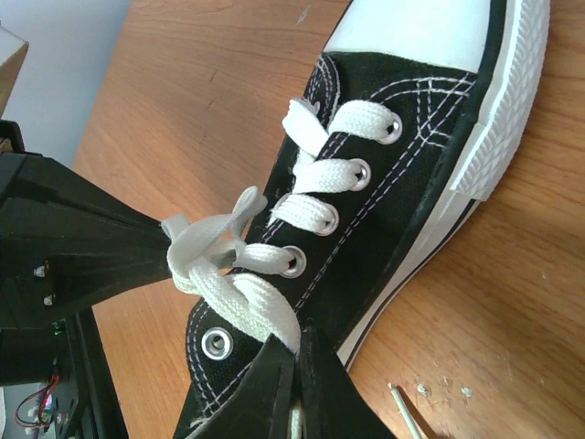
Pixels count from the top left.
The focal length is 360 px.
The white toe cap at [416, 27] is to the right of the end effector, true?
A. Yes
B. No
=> A.
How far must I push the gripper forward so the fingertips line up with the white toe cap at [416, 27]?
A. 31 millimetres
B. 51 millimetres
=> B.
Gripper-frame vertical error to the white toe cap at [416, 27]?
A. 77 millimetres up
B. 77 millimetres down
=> A.
